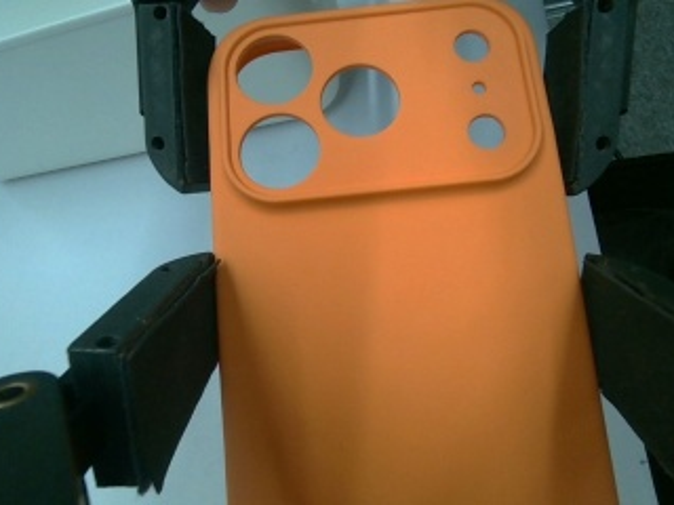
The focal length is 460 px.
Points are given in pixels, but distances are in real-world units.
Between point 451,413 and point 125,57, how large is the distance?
0.220 m

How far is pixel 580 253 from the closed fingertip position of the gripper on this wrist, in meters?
0.111

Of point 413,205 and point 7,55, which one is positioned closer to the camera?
point 413,205

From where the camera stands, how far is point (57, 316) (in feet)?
0.847

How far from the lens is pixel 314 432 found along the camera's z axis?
0.270ft

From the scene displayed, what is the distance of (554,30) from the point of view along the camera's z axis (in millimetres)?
104

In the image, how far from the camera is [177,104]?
10.2cm

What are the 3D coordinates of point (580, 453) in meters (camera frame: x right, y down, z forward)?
(0.043, 0.036, 0.080)

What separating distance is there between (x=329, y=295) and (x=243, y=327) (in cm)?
1.7

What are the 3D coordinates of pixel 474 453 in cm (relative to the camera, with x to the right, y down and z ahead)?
(2.5, 3.6, 8.0)

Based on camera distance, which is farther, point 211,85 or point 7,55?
point 7,55

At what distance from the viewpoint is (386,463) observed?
0.264 feet

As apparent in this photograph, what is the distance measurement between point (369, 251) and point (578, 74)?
59mm

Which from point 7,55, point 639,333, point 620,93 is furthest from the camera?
point 7,55

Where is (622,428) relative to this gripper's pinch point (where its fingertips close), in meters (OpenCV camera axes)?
(0.086, 0.053, 0.040)

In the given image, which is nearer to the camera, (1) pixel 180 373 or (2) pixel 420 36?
(1) pixel 180 373

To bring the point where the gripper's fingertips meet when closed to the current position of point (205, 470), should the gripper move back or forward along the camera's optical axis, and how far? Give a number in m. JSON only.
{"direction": "forward", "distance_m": 0.082}

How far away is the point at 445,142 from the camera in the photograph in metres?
0.089

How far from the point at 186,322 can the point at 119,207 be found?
0.235 meters

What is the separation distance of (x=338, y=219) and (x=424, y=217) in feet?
0.054

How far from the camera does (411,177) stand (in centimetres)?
8.8

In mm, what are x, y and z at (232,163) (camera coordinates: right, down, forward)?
(-21, -18, 92)

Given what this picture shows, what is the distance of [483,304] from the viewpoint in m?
0.084

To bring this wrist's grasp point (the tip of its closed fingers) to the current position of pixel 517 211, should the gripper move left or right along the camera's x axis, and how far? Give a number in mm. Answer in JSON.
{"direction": "right", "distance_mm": 22}

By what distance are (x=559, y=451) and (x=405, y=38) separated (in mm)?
85

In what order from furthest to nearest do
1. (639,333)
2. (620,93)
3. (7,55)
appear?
(7,55) > (620,93) > (639,333)

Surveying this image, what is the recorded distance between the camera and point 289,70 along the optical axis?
0.728ft
